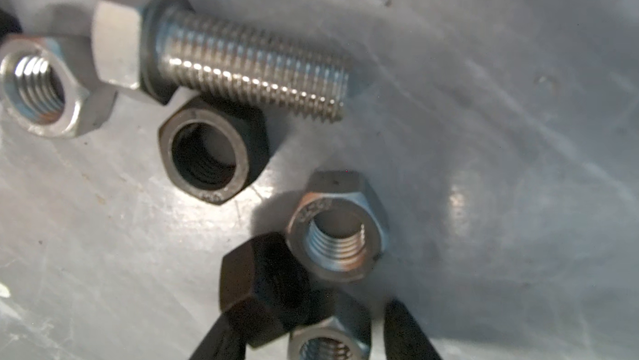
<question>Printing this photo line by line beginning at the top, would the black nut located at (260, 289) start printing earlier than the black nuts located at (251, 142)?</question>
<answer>No</answer>
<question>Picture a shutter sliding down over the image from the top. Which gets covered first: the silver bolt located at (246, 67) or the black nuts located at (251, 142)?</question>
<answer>The silver bolt</answer>
